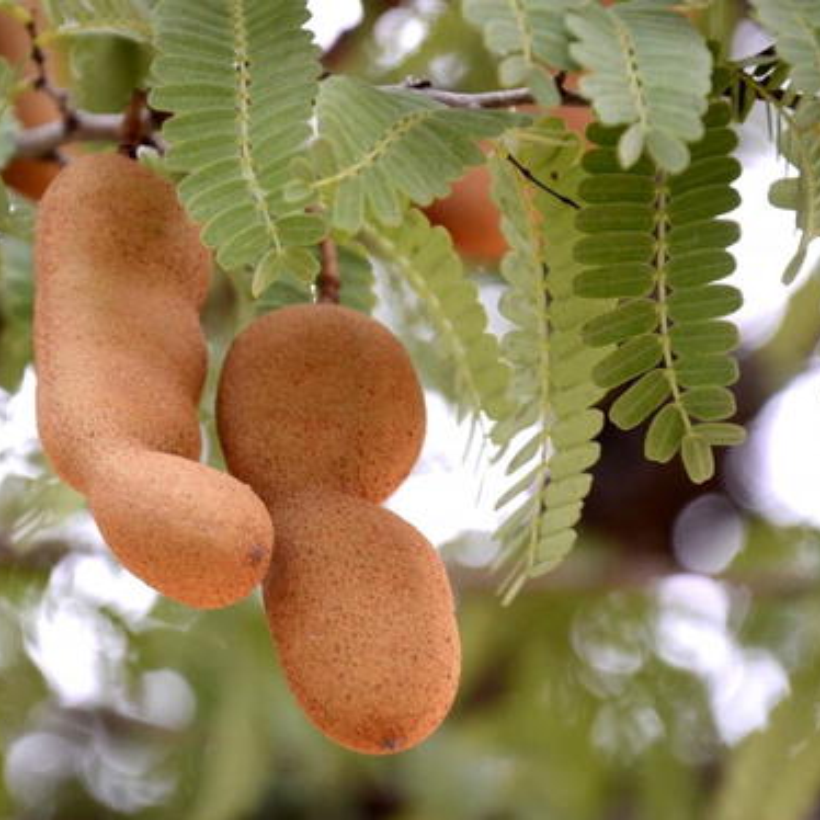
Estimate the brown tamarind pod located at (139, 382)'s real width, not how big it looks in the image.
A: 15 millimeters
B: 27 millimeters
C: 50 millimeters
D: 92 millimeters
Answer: B
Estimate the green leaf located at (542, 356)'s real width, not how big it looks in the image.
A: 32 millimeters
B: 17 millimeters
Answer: B
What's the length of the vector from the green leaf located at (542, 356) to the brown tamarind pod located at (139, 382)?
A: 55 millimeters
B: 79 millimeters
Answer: B
